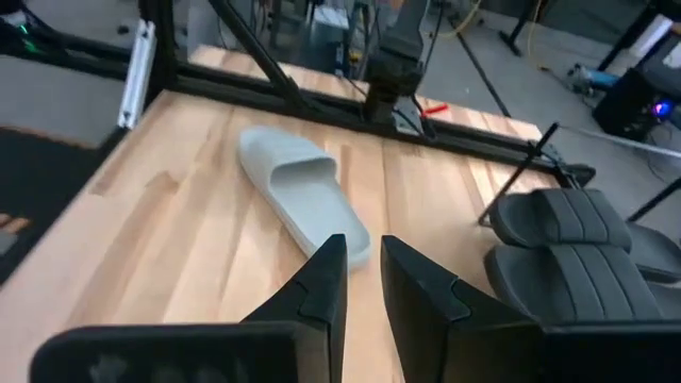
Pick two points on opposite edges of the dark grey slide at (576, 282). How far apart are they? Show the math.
Actual span ~ 14.8 cm
Edges: (492, 284), (645, 282)
Apparent span = sqrt((645 - 492)**2 + (284 - 282)**2) = 153 px
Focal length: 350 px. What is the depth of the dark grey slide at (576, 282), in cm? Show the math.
Distance from the camera = focal length * actual span / apparent span = 350 * 14.8 / 153 = 33.9 cm
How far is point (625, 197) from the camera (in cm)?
233.3
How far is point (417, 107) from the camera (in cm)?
64.2
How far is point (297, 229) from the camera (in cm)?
39.6
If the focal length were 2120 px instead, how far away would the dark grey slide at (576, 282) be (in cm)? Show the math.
Distance from the camera = focal length * actual span / apparent span = 2120 * 14.8 / 153 = 205.1 cm
